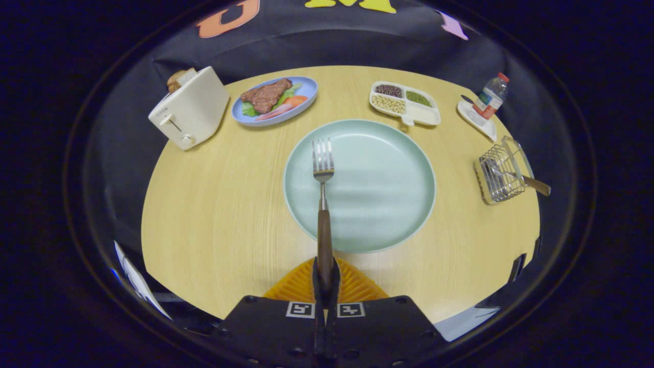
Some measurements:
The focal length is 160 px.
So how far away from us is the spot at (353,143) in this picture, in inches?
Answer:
10 inches
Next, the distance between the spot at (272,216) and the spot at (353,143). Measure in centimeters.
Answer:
18 centimeters
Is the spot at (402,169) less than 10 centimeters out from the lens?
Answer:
No
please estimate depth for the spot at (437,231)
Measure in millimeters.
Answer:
193 millimeters
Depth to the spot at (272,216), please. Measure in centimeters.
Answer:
22 centimeters
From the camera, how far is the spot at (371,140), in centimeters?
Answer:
25 centimeters
